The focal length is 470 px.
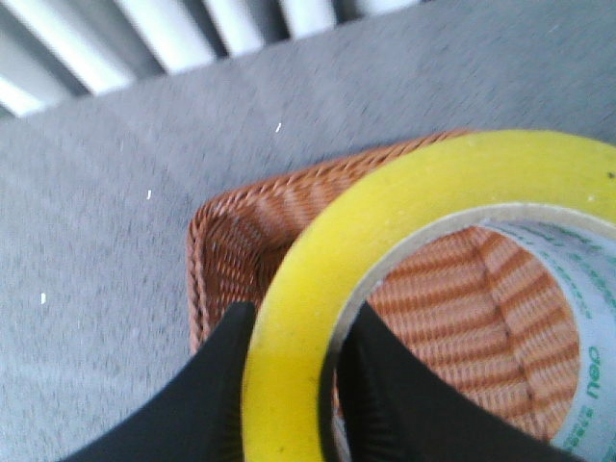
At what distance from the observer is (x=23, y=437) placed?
39.9cm

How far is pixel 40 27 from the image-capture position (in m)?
0.45

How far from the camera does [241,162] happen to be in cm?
46.2

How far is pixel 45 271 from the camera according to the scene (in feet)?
1.52

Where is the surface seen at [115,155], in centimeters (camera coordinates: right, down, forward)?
(-20.4, -5.8, 50.3)

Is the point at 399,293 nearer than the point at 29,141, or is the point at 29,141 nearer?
the point at 399,293

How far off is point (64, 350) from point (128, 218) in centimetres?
13.0

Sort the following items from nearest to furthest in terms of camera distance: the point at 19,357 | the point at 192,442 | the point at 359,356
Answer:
1. the point at 192,442
2. the point at 359,356
3. the point at 19,357

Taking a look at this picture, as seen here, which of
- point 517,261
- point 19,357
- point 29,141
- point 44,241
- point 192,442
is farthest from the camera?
point 29,141

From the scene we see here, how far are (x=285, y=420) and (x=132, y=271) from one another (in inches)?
15.31

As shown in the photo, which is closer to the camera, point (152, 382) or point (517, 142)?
point (517, 142)

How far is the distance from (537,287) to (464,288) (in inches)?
2.44

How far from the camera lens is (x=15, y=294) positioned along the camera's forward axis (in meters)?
0.46

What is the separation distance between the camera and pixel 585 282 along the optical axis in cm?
12.3

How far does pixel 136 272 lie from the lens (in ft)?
1.44

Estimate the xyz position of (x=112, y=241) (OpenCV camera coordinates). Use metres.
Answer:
(-0.190, 0.030, 0.460)

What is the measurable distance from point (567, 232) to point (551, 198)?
1.6 cm

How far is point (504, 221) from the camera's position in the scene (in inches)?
3.83

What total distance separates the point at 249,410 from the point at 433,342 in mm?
284

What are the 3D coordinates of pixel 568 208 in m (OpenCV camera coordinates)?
(0.047, 0.000, 0.087)

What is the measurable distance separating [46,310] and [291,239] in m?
0.24

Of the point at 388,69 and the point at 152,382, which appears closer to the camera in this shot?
the point at 152,382

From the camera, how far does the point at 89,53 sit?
492mm
